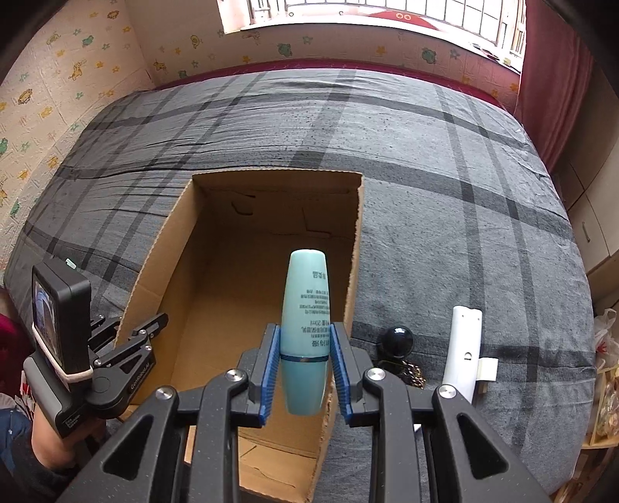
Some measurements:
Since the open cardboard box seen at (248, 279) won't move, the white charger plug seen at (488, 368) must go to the left in the image to meet it.
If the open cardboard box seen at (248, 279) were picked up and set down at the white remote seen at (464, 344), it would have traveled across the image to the right.
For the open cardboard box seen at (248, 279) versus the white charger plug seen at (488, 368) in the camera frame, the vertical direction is up.
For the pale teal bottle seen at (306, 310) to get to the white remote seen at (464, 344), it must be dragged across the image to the right.
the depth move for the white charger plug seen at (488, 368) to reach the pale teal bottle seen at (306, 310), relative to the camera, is closer
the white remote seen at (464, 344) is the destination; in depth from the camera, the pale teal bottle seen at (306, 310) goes farther
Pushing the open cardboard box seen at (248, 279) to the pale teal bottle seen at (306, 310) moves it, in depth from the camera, closer
